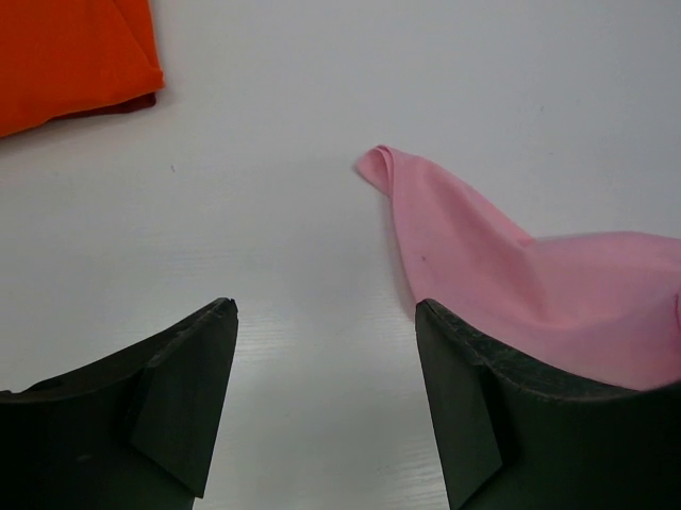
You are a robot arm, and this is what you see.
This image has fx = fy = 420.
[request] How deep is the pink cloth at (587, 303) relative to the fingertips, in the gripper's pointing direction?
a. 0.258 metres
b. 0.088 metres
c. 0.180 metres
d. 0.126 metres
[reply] d
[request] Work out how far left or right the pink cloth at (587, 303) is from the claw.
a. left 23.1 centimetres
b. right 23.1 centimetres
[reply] b
